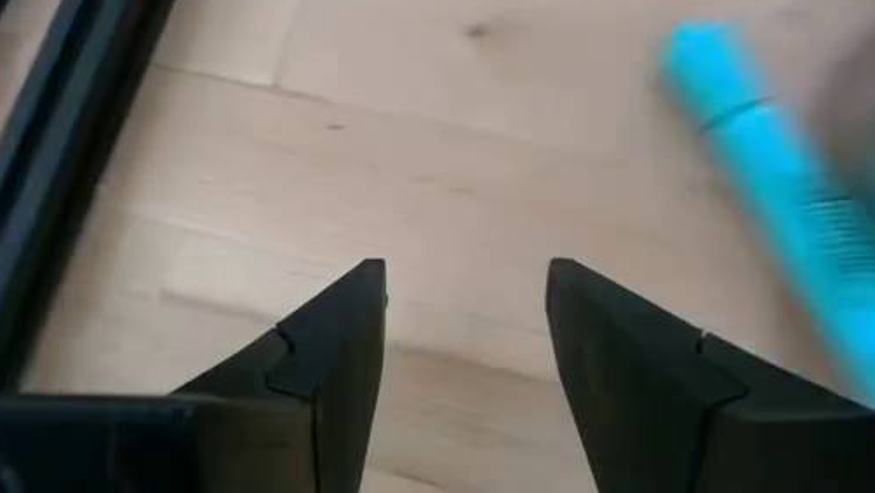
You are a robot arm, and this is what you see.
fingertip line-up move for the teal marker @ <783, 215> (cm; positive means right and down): [+9, +0]
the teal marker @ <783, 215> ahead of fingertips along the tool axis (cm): 3
